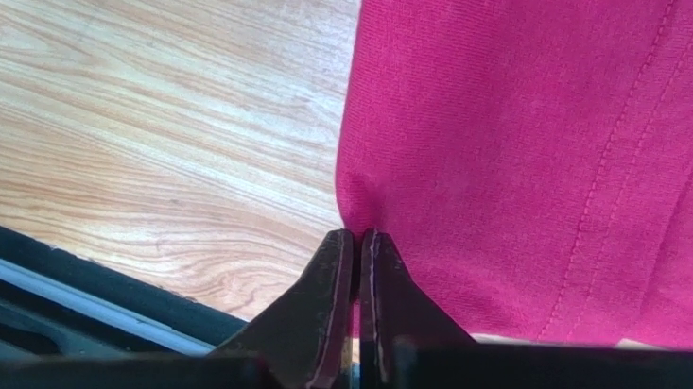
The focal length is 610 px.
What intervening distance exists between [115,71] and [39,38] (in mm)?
27

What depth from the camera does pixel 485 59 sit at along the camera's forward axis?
146 mm

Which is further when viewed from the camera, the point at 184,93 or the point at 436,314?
the point at 184,93

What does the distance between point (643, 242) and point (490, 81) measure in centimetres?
5.9

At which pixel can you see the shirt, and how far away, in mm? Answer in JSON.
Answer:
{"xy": [639, 93], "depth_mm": 140}

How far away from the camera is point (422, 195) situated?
6.44 inches

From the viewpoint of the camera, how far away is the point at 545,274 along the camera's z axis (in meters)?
0.166

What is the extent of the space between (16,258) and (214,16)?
5.86 inches

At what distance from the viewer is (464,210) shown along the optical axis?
164 mm

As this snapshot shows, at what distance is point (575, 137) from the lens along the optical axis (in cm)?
14.9

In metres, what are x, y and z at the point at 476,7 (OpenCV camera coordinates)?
(0.031, -0.044, 0.140)

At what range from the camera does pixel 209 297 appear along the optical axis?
222 millimetres

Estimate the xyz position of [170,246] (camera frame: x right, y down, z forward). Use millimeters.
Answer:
(-62, 18, 216)

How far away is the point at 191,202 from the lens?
0.204 metres

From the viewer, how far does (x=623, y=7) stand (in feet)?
0.433

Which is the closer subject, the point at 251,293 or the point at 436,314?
the point at 436,314

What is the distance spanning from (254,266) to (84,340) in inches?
3.65
